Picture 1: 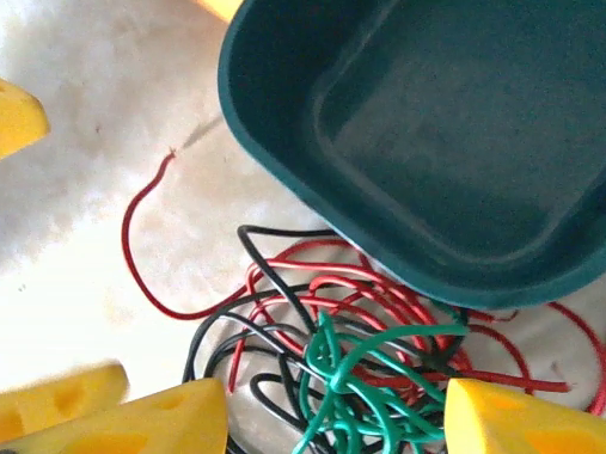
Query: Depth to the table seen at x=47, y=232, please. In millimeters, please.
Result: 295 mm.
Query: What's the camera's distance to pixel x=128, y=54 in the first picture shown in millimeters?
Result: 296 mm.
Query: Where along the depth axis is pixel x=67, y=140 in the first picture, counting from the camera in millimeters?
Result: 302 mm.
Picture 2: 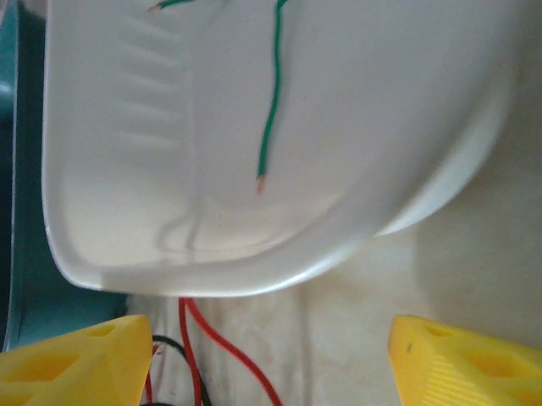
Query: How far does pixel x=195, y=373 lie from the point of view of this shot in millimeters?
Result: 163 mm.
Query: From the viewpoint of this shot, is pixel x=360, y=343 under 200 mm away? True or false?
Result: True.
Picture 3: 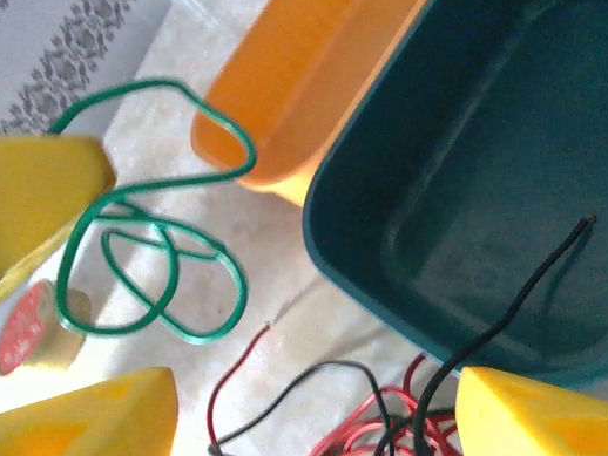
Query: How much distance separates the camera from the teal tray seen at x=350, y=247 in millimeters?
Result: 258 mm.
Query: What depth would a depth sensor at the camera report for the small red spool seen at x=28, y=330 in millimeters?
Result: 443 mm.
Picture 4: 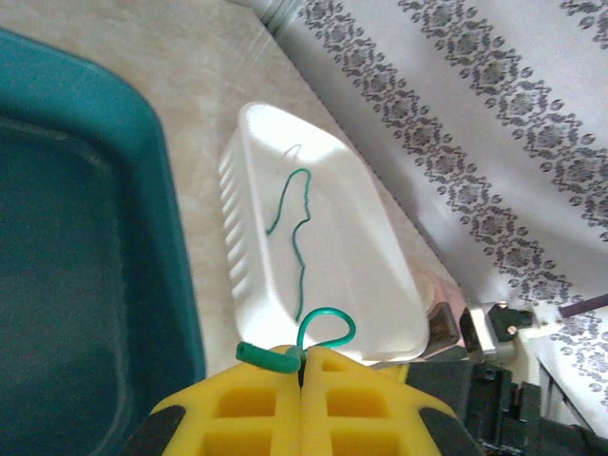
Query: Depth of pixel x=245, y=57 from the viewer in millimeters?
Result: 536 mm.
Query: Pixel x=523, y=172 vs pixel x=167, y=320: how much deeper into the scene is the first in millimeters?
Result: 336 mm.
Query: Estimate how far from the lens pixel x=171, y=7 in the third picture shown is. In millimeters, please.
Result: 722 mm.
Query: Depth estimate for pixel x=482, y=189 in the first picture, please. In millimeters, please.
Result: 204 mm.
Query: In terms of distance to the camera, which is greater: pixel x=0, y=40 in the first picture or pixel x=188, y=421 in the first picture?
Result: Pixel x=0, y=40 in the first picture.
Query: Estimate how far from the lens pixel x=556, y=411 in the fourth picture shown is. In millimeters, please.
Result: 504 mm.
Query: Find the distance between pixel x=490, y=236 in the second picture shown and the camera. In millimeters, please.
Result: 84 mm.
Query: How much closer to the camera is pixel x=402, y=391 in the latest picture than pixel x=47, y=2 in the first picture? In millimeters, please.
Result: 262 mm.
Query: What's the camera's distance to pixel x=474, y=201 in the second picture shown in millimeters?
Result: 87 mm.
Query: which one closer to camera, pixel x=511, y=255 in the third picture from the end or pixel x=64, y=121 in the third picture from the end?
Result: Pixel x=511, y=255 in the third picture from the end.
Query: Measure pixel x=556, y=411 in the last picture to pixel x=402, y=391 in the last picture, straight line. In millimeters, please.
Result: 589 mm.
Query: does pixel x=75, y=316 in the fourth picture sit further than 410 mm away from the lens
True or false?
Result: False.
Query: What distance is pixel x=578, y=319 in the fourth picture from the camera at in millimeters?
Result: 525 mm.
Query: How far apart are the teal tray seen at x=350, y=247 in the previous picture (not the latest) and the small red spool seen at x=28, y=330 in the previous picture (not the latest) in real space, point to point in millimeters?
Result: 353 mm.
